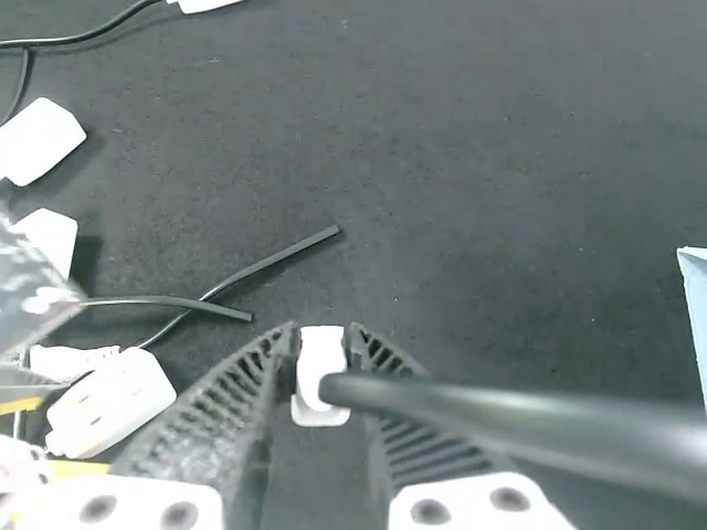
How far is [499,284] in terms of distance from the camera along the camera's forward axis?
0.249 meters

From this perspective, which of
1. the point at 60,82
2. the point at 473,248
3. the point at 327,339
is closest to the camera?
the point at 327,339

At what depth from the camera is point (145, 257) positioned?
264 millimetres

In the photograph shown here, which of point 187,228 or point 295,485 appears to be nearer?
point 295,485

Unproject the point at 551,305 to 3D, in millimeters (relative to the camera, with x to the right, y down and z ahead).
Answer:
(99, 22, 244)

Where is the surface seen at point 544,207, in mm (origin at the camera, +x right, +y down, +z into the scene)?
(103, -27, 264)

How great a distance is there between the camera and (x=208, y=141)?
292 millimetres

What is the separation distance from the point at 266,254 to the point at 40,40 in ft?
0.726

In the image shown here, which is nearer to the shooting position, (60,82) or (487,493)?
(487,493)

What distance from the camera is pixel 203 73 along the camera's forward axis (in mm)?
312

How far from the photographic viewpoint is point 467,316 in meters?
0.244

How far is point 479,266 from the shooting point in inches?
9.97

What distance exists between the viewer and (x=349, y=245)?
0.261 meters

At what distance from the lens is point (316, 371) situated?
0.385 feet

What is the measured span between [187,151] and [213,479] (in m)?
0.242

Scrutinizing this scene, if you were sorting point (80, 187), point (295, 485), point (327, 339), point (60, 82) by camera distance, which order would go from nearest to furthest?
1. point (327, 339)
2. point (295, 485)
3. point (80, 187)
4. point (60, 82)

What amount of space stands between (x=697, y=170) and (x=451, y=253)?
0.140 m

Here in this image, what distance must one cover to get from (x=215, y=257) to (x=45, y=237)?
8.4 centimetres

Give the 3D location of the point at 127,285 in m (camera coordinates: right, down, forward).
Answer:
(-0.113, 0.014, 0.259)

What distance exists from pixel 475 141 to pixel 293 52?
0.127 metres

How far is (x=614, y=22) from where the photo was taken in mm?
307

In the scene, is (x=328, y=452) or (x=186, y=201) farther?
(x=186, y=201)

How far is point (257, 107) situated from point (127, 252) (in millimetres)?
112
